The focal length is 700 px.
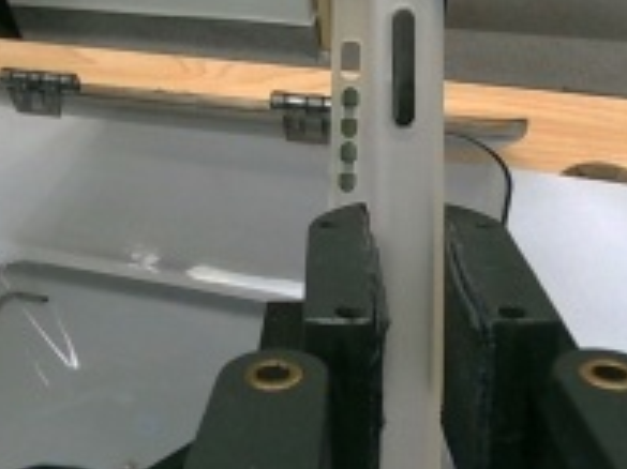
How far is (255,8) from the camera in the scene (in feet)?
4.89

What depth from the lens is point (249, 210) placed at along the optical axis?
33.2 cm

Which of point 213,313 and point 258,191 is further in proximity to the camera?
point 258,191

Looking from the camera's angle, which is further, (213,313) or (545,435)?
(213,313)

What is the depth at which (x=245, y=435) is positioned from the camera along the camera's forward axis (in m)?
0.06

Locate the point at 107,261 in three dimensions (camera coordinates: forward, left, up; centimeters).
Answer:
(32.0, 9.2, -1.2)

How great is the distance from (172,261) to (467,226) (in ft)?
0.77

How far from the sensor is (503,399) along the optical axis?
76 millimetres

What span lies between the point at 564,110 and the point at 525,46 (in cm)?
115.8

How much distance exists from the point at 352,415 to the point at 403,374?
0.01 meters

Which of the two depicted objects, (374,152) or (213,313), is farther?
(213,313)

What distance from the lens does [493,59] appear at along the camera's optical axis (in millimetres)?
1445

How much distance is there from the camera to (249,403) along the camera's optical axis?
6.6 centimetres

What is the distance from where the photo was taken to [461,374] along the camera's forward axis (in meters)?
0.08

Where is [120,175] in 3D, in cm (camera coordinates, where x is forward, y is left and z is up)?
(35.9, 9.7, 3.0)

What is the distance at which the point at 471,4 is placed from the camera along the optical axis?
1601mm

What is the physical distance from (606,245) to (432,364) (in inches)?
9.28
